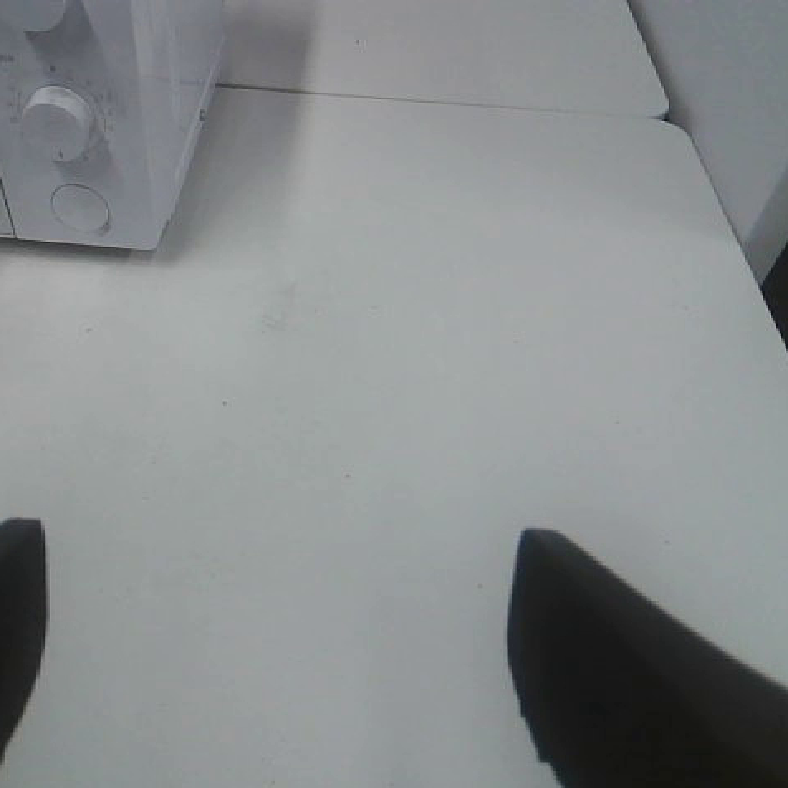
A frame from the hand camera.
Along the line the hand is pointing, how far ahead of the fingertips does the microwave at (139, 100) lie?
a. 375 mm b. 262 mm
a.
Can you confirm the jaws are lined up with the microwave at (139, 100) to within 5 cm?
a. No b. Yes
a.
